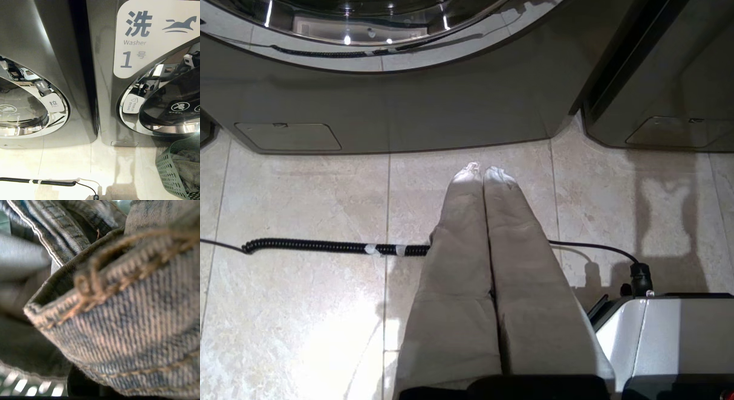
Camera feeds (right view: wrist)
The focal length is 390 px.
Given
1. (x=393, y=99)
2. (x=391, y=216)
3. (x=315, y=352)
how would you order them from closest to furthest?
1. (x=393, y=99)
2. (x=315, y=352)
3. (x=391, y=216)

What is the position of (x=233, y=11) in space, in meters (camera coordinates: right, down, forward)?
(-0.250, -0.202, 0.414)

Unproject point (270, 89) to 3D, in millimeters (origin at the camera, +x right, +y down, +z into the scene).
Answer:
(-286, -160, 565)

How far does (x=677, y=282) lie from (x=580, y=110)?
1.293 ft

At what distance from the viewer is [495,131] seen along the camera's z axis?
2.502 ft

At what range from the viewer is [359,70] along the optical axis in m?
0.516

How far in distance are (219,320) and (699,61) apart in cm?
88.7

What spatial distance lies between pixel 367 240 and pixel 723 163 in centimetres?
74.6

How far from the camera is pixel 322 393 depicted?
0.672 m

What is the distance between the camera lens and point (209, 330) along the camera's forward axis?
69.4cm

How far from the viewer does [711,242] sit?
801mm

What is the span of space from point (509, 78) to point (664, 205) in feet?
1.464

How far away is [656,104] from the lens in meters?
0.674

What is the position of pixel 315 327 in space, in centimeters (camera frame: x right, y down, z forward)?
(-27.6, 23.3, 70.5)

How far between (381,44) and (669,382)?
53.5cm

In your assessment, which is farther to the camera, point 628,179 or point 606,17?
point 628,179

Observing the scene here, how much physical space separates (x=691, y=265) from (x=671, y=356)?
1.160 feet

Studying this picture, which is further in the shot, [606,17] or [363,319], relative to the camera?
[363,319]

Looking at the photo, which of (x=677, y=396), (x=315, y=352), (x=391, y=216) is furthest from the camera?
(x=391, y=216)

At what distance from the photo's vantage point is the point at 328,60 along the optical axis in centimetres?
49.3

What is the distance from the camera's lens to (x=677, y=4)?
0.504 meters

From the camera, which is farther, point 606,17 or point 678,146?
point 678,146

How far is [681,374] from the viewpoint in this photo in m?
0.485
